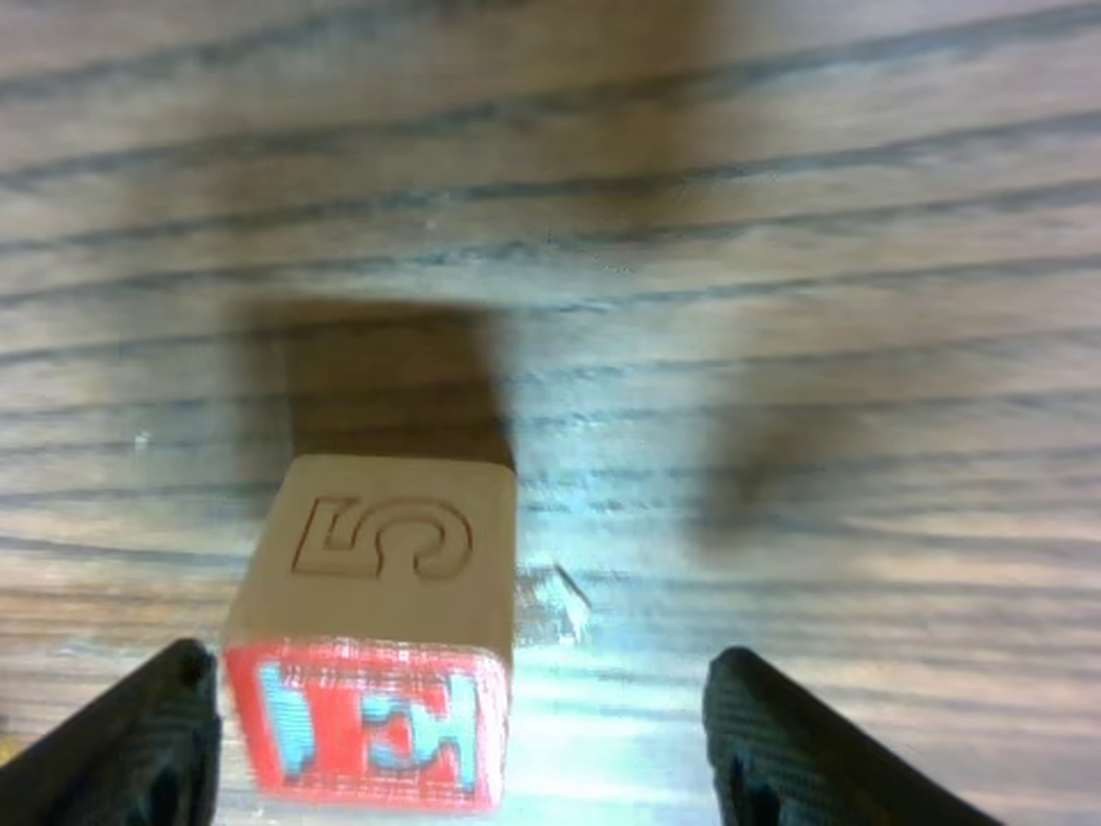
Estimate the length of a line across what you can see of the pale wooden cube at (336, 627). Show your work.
Real size: about 2.9 cm
Opposite edges: (231, 620), (512, 639)
Size in the image = sqrt((512 - 231)^2 + (639 - 620)^2) = 282 px
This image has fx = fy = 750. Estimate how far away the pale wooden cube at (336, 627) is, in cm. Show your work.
Depth = focal length * real size / size in the image = 750 * 2.9 / 282 = 7.7 cm
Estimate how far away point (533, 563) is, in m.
0.108
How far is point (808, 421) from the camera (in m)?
0.091
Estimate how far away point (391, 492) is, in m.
0.092
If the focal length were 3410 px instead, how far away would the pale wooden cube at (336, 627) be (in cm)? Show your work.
Depth = focal length * real size / size in the image = 3410 * 2.9 / 282 = 35.1 cm
